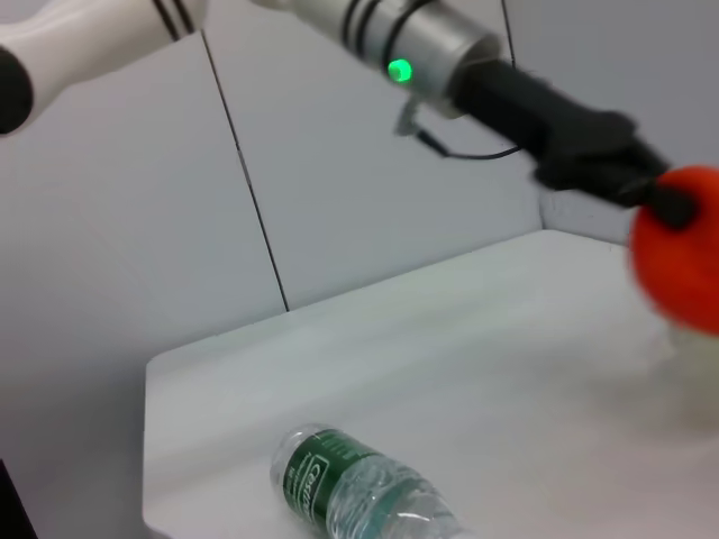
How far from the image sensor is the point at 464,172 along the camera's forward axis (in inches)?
38.64

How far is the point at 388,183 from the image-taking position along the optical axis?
0.954m

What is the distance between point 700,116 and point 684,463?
1.323 feet

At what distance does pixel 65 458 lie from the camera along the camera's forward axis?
0.896 m

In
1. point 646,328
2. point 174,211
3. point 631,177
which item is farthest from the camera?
point 174,211

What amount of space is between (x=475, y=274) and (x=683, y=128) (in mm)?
299

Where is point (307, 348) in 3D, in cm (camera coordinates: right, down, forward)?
(-6.8, 8.9, 77.7)

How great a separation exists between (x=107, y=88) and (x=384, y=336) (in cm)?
44.8

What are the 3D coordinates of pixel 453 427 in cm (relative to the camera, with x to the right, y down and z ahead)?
(6.8, 12.3, 53.7)

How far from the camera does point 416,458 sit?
0.507 metres

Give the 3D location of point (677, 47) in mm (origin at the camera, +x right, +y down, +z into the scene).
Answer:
(312, -224, 689)

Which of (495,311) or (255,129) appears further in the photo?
(255,129)

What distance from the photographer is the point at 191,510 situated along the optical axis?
0.512 meters

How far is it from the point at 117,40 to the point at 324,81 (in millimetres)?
474

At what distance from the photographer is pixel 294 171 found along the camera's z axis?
0.915 meters

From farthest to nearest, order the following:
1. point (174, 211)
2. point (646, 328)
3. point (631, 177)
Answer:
point (174, 211) > point (646, 328) > point (631, 177)

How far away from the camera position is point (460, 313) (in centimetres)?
76.8

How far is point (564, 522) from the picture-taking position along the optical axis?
15.89 inches

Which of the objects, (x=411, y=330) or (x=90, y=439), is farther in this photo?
(x=90, y=439)

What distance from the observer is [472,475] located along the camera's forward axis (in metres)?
0.470

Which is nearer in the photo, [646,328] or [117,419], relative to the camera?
[646,328]

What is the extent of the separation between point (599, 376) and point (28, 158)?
680mm

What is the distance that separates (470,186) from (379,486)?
2.202 ft
